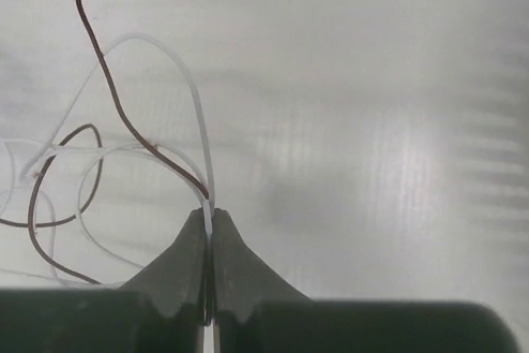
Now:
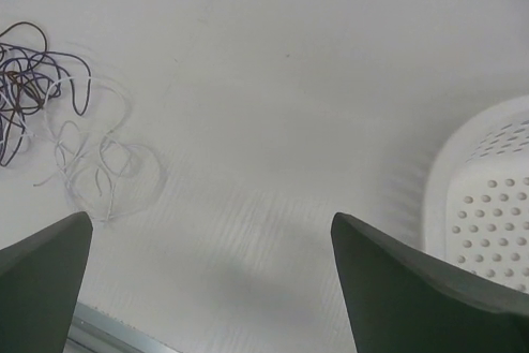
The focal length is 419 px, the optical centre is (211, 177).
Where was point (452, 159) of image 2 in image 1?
out of view
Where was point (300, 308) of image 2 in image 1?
hidden
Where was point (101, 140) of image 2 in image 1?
[41, 163]
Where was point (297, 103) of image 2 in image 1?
[282, 25]
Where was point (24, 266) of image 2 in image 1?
on the gripper
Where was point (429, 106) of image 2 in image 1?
out of view
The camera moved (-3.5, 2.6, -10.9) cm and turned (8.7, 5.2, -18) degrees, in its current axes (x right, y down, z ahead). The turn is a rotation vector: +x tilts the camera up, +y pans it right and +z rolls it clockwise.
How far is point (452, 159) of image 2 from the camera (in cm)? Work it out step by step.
In image 1: out of view, so can't triangulate
Depth ≈ 23.5 cm
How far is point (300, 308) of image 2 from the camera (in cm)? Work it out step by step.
In image 1: hidden, so can't triangulate
Depth ≈ 31.5 cm
